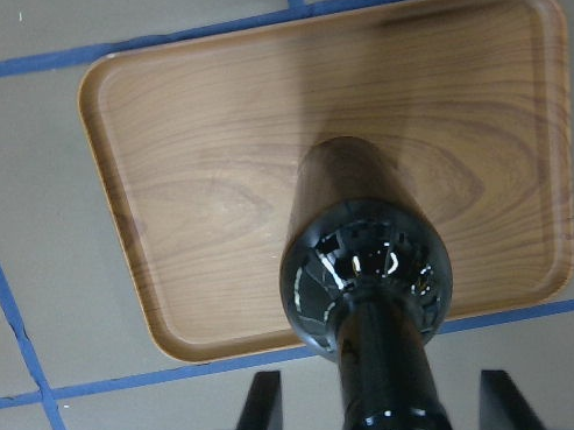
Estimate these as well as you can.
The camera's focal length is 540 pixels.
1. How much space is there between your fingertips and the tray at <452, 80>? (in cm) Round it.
24cm
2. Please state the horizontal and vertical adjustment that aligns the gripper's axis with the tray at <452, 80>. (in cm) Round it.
6cm right, then 12cm up
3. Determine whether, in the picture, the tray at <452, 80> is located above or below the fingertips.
above
